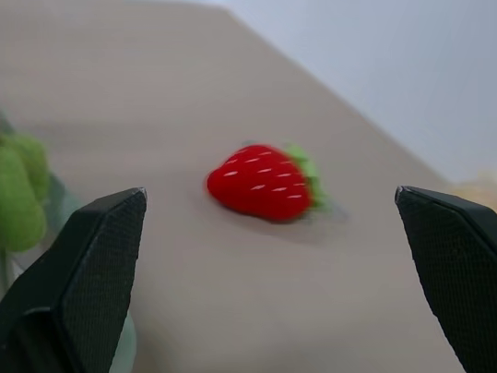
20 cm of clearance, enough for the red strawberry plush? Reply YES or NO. YES.
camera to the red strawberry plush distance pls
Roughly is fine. 34 cm.
